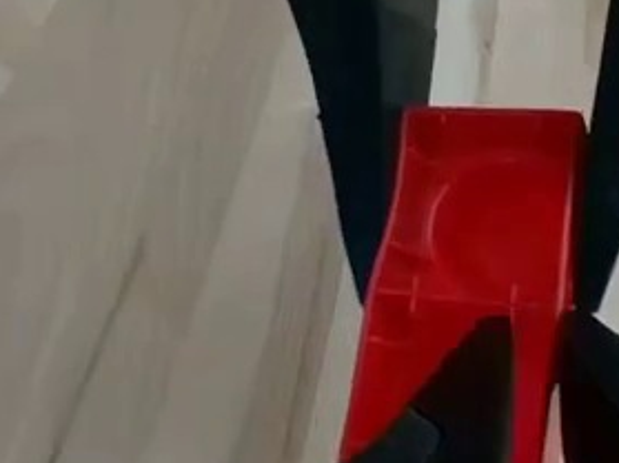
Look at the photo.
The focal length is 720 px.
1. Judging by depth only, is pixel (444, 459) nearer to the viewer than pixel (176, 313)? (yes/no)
yes
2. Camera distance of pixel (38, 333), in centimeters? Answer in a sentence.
Judging by eye, pixel (38, 333) is 25.7 cm from the camera.
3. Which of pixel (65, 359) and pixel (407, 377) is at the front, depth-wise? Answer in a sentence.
Of pixel (407, 377) and pixel (65, 359), the one nearer the lens is pixel (407, 377).
